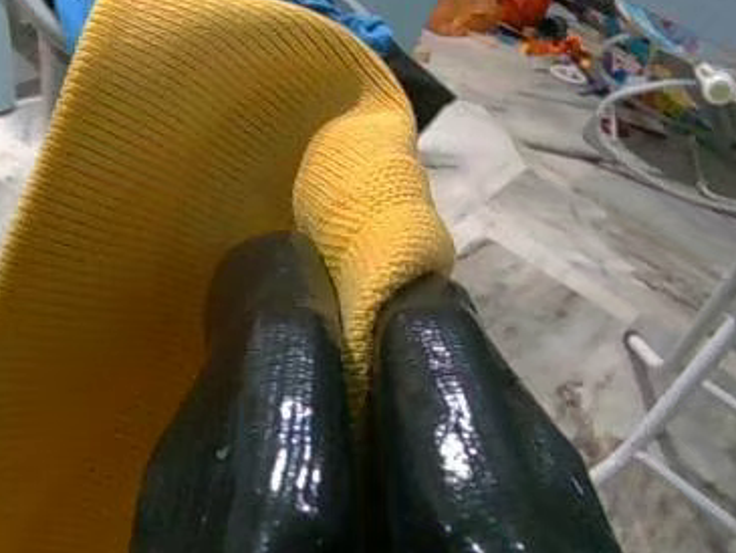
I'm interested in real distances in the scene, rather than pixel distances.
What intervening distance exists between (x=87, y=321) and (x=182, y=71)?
3.1 cm

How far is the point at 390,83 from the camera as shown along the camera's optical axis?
4.28 inches

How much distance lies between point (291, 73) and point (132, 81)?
2.2cm

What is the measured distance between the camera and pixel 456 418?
6.3 centimetres

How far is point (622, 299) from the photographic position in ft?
4.872

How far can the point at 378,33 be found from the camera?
2.019ft

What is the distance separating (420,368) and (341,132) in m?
0.041

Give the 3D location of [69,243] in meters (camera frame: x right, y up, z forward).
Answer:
(-0.033, 0.004, 0.087)

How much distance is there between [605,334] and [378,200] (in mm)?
1373

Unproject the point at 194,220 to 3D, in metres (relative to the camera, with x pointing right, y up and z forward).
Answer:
(-0.021, 0.007, 0.097)

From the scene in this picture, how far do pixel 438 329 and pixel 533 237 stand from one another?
59.83 inches

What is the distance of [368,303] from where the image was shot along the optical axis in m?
0.077

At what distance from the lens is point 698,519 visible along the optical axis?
1.152 metres

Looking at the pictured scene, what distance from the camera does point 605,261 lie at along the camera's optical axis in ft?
5.145

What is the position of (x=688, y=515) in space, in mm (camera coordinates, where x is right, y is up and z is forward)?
(421, -315, 1153)

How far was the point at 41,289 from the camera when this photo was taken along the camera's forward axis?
0.086 m

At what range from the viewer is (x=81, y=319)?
3.53 inches
